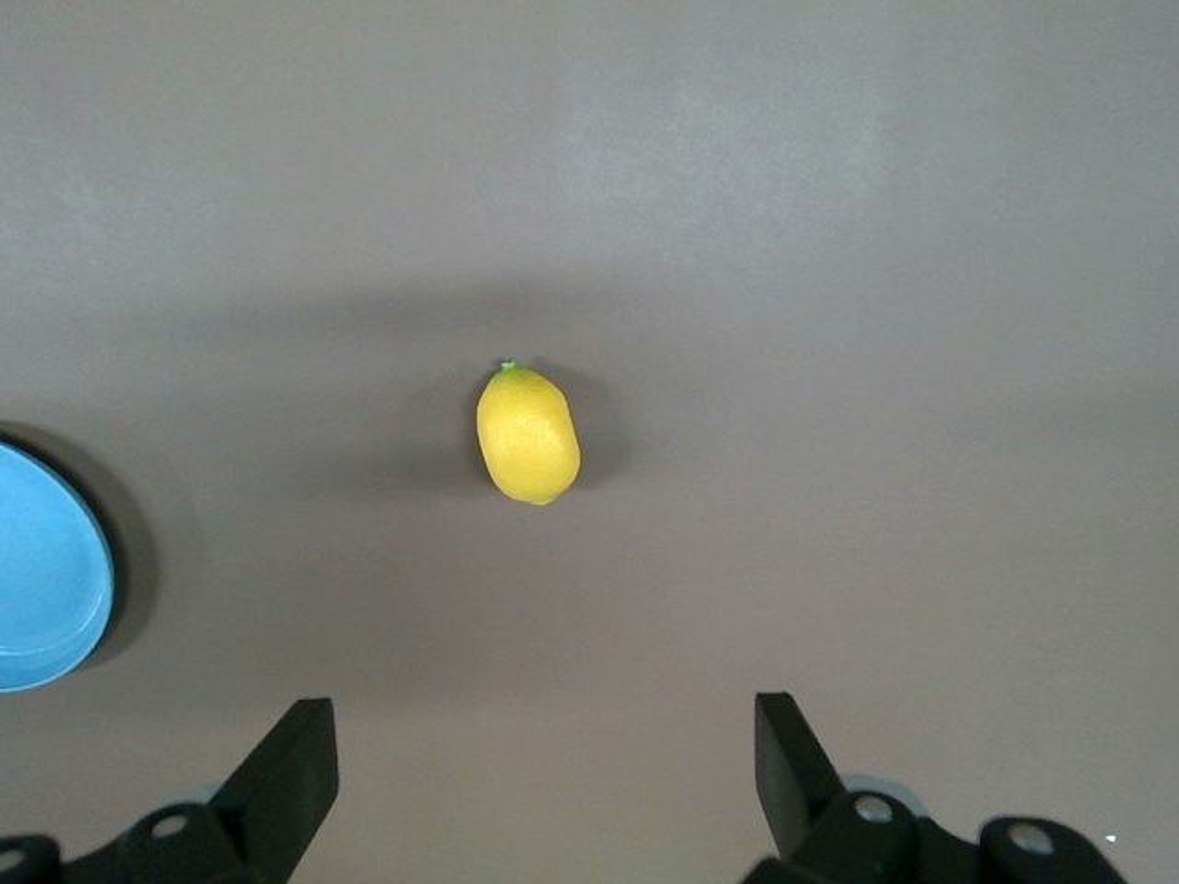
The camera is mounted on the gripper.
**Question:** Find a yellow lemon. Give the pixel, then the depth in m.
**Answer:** (527, 435), 0.427 meters

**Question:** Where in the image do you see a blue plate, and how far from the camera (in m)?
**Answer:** (48, 560), 0.500 meters

